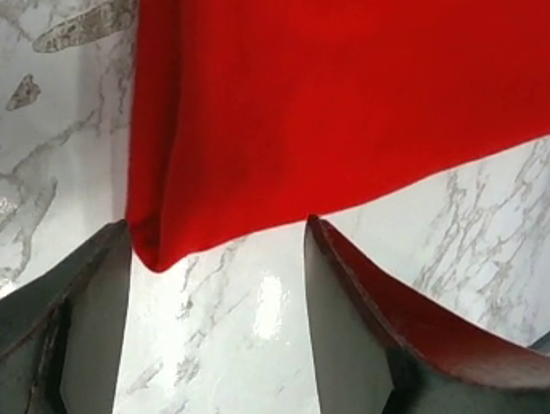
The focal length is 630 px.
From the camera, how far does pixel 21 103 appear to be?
0.441ft

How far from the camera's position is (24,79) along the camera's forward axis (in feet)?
0.433

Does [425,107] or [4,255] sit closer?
[4,255]

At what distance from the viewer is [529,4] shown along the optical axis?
0.229 meters

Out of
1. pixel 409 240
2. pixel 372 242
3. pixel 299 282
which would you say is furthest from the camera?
pixel 409 240

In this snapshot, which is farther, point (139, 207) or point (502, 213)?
point (502, 213)

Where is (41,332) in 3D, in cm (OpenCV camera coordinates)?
(-3.1, 1.6, 8.1)

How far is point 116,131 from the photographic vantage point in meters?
0.155

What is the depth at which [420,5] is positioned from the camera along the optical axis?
18.9 centimetres

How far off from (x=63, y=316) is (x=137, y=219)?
83 mm

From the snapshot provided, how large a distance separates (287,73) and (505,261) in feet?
0.886

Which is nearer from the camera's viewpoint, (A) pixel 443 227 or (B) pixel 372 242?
(B) pixel 372 242

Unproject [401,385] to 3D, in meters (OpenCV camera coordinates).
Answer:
(0.014, 0.019, 0.072)

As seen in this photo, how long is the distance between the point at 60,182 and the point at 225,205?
4.6 cm

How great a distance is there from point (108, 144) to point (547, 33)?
18.0 centimetres

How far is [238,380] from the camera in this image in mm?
255

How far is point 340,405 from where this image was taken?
0.109m

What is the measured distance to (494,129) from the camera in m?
0.253

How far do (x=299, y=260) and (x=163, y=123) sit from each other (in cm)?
10.0

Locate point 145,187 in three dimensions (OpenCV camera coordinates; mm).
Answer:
(-34, -5, 165)

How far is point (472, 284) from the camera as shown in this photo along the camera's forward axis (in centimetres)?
37.1

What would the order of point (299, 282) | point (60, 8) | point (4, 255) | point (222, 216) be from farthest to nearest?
point (299, 282), point (222, 216), point (4, 255), point (60, 8)

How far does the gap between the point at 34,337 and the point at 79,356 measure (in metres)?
0.015
